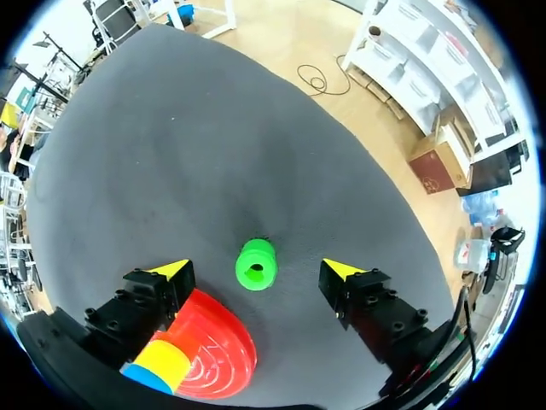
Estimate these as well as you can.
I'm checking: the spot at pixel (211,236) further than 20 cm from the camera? no
